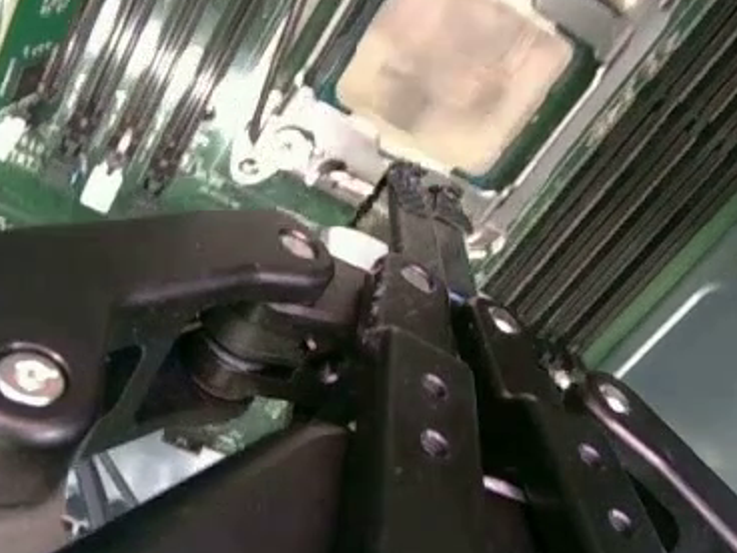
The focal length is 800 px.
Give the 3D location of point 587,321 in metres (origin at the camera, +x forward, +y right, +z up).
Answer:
(0.226, 0.062, -0.013)

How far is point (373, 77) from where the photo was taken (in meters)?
0.178

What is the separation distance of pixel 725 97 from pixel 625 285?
0.056 meters

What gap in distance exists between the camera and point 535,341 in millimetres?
127

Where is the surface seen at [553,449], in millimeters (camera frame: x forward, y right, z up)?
(92, 21, -20)

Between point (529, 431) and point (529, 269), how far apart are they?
0.124 m

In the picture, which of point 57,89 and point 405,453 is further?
point 57,89

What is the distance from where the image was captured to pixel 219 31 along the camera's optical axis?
177mm

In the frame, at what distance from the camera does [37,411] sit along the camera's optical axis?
66mm

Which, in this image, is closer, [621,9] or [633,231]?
[621,9]

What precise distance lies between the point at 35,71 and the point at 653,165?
147 mm

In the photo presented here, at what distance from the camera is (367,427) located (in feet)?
0.273

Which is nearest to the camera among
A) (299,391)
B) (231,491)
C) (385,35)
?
(231,491)

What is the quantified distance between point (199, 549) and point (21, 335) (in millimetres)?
26

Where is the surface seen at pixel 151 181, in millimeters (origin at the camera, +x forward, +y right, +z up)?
(192, -53, 23)

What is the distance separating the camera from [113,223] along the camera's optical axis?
0.315ft

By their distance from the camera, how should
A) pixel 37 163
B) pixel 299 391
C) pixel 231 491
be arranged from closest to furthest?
pixel 231 491, pixel 299 391, pixel 37 163

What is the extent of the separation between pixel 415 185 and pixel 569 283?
7.4 centimetres

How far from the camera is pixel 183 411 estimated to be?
10.3 cm

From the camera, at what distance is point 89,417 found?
6.9 centimetres

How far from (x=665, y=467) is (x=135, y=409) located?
2.78 inches

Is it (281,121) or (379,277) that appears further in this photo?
(281,121)

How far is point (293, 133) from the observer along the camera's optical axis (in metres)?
0.186
